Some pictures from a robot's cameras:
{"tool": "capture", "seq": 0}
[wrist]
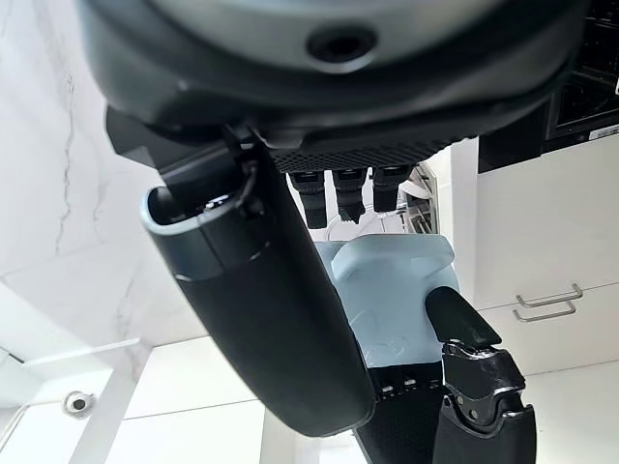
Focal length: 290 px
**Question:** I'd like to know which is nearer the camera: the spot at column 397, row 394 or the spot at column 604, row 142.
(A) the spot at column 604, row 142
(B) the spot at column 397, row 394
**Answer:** B

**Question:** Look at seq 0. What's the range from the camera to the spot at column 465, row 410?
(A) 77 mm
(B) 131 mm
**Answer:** B

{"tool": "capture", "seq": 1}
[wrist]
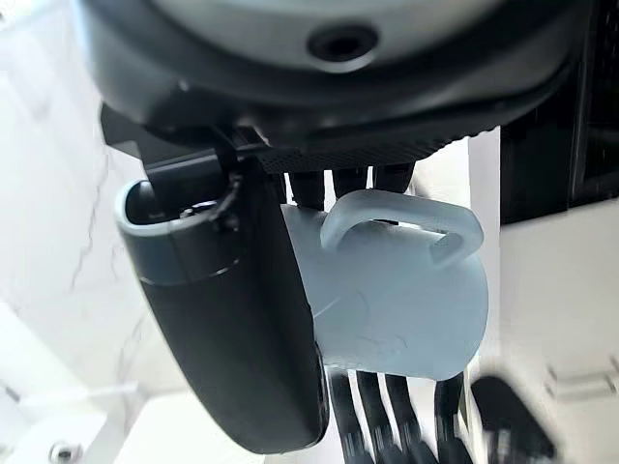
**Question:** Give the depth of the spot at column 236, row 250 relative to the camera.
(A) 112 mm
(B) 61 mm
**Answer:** B

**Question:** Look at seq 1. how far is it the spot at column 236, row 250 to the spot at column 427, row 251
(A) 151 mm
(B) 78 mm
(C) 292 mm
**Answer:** B

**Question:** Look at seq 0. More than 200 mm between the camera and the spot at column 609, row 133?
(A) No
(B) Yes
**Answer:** B

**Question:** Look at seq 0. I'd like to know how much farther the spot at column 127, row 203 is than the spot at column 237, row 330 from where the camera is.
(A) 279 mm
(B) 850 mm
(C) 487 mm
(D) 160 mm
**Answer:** B

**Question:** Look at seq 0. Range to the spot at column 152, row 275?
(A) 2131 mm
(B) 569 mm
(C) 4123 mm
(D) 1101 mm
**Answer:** D

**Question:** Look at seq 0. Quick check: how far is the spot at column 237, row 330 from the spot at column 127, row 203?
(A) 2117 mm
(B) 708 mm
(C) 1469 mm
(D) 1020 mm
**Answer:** D

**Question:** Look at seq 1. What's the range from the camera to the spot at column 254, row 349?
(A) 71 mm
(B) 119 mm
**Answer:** A

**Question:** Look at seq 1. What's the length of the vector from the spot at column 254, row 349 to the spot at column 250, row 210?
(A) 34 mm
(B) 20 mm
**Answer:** A

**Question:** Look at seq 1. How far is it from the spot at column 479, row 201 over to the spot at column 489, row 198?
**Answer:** 14 mm.

